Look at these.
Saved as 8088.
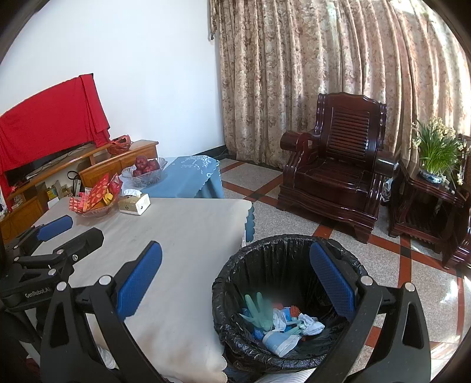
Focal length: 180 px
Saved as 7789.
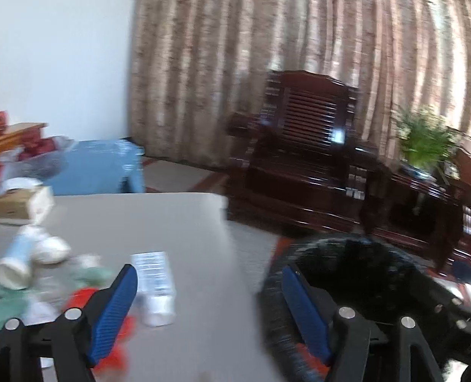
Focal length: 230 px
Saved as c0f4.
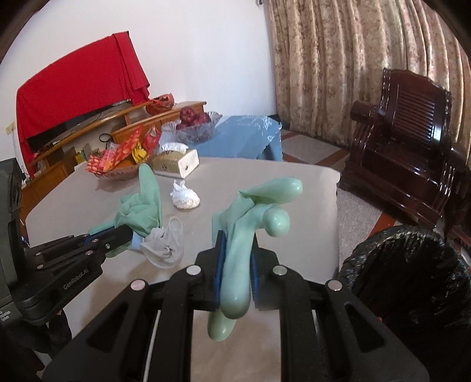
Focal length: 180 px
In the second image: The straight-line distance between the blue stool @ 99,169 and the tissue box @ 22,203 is 33.0 cm.
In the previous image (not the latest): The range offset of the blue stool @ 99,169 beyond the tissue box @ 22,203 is 31.8 cm.
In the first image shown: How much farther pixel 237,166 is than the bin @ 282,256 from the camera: 194.9 cm.
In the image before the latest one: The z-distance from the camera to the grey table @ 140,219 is 41.4 cm.
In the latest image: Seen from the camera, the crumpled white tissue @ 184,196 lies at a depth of 35.0 cm.
